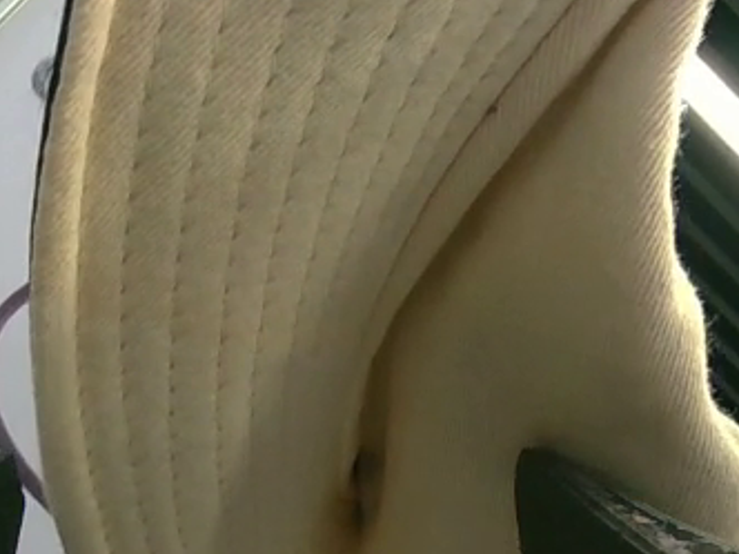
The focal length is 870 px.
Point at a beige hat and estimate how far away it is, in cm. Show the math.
Pixel: (355, 210)
Edges: (33, 305), (674, 250)
Size in pixels = sqrt((674 - 33)^2 + (305 - 250)^2) = 643 px
Actual size ≈ 8.5 cm
Depth = focal length * actual size / size in pixels = 870 * 8.5 / 643 = 11.5 cm
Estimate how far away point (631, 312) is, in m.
0.121
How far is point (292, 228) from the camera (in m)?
0.121
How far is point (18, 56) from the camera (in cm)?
83.3
